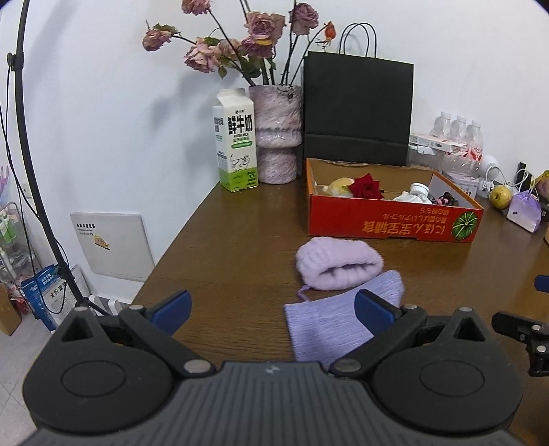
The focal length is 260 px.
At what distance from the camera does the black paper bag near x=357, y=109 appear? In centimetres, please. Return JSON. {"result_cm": 51.7}
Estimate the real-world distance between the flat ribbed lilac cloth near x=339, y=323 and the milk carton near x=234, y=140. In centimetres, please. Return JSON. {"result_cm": 43.4}
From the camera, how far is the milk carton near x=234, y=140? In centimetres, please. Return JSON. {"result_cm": 53.1}
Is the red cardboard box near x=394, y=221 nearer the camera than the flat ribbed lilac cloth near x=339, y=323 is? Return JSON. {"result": false}
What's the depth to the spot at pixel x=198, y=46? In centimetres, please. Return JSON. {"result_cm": 37.3}
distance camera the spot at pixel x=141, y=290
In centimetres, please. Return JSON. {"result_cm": 29.9}
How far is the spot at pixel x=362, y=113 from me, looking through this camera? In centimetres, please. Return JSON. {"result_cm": 51.9}
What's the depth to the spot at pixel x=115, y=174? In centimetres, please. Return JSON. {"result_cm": 77.6}
